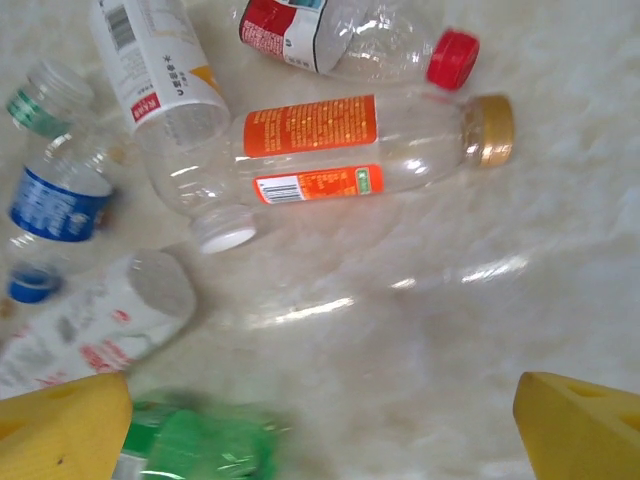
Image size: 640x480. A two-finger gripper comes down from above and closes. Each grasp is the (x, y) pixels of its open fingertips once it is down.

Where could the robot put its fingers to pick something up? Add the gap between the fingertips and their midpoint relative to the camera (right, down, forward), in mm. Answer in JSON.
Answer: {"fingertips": [[417, 64], [484, 91]], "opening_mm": 45, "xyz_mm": [82, -105, 247]}

